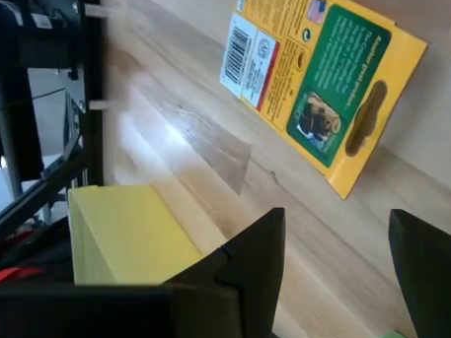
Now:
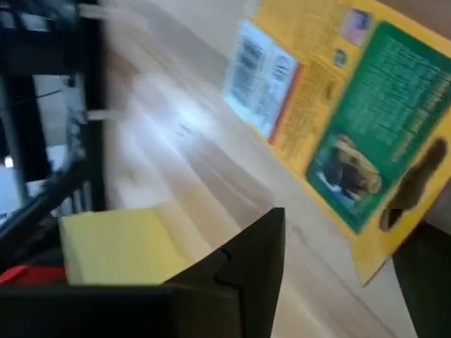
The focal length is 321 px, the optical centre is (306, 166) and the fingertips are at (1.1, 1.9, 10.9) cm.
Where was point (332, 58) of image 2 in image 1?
[301, 36]
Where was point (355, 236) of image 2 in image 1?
[327, 169]
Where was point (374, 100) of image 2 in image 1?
[331, 62]
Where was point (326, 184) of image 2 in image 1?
[302, 133]
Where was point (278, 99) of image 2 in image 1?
[263, 72]
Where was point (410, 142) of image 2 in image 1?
[357, 89]
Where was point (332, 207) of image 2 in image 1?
[307, 150]
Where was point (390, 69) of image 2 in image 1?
[340, 38]
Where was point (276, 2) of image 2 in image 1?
out of view
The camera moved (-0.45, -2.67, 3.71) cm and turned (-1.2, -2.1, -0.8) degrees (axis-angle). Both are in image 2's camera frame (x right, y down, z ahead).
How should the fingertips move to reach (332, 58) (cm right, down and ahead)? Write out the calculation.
Same point in image 1: (301, 36)
Lens distortion: small
Without the rotation = (301, 36) rotated by (1.2, 2.1, 0.8) degrees = (315, 28)
Shift in y = 28 − 58 = -30 px
Pixels from centre = 28 − 166 = -138 px
Depth = (focal length × move down − pixels from centre × move ahead) / shift = (321 × (-2.67) − (-138) × 3.71) / (-30) = (-857.07 − (-511.98)) / (-30) = -345.09 / (-30) = 11.5 cm
Right of the camera = (x − centre x) × depth / focal length = (332 − 306) × 11.5 / 321 = 0.9 cm
Down from the camera = (y − centre y) × depth / focal length = (58 − 166) × 11.5 / 321 = -3.9 cm
From the fingertips = (right, down, depth) − fingertips = (0.9, -3.9, 11.5) − (1.1, 1.9, 10.9) = (-0.2, -5.8, 0.6) cm
Would the fingertips close on that exact spot? no
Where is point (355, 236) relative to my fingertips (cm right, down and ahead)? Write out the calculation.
Same point in image 1: (327, 169)
Lens distortion: small
Without the rotation = (327, 169) rotated by (1.2, 2.1, 0.8) degrees = (339, 163)
Shift in y = 163 − 236 = -73 px
Pixels from centre = 163 − 166 = -3 px
Depth = (focal length × move down − pixels from centre × move ahead) / shift = (321 × (-2.67) − (-3) × 3.71) / (-73) = (-857.07 − (-11.13)) / (-73) = -845.94 / (-73) = 11.6 cm
Right of the camera = (x − centre x) × depth / focal length = (355 − 306) × 11.6 / 321 = 1.8 cm
Down from the camera = (y − centre y) × depth / focal length = (236 − 166) × 11.6 / 321 = 2.5 cm
From the fingertips = (right, down, depth) − fingertips = (1.8, 2.5, 11.6) − (1.1, 1.9, 10.9) = (0.7, 0.6, 0.7) cm
Would the fingertips close on that exact spot? yes
